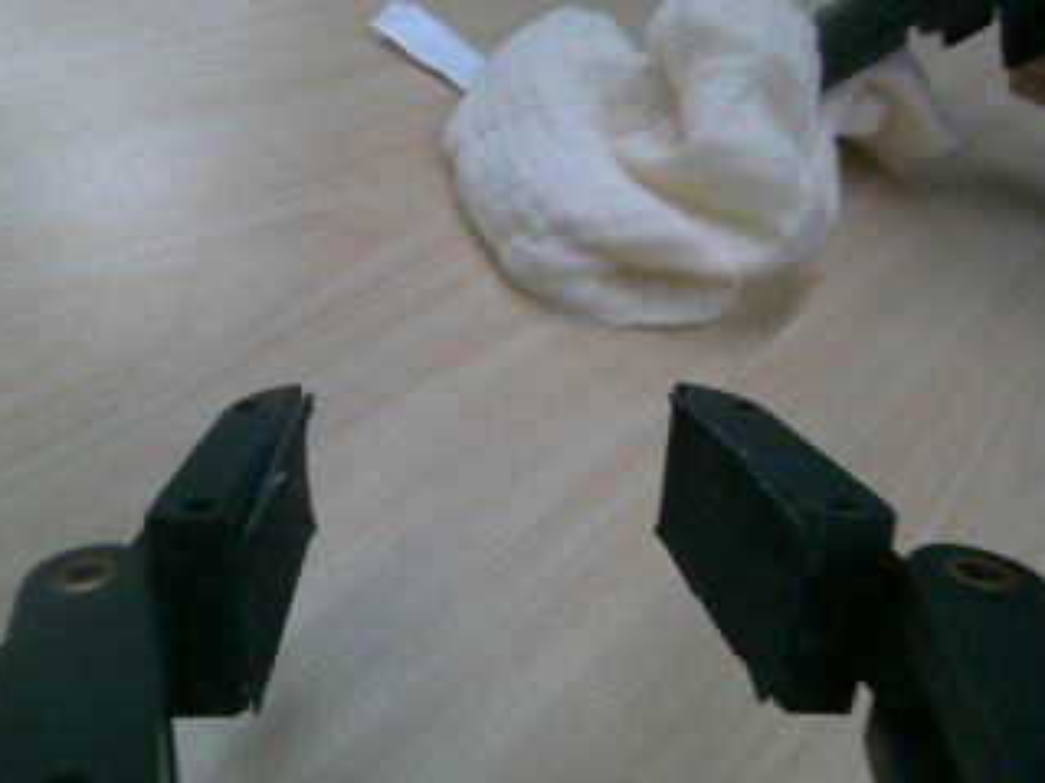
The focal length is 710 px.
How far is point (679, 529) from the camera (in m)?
0.097
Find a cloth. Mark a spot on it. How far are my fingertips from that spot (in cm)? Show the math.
Where the fingertips would meet: pixel (480, 440), depth ≈ 11.4 cm
Cloth: pixel (643, 155), depth ≈ 20.8 cm
Forward = object depth - fingertip depth = 20.8 - 11.4 = 9.4 cm
Right of the fingertips ≈ 5.6 cm
Down from the fingertips ≈ -7.7 cm
Straight-line distance = sqrt(forward^2 + right^2 + down^2) = sqrt(9.4^2 + 5.6^2 + (-7.7)^2) = 13.4 cm
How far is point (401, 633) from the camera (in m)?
0.141
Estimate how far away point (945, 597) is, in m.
0.062
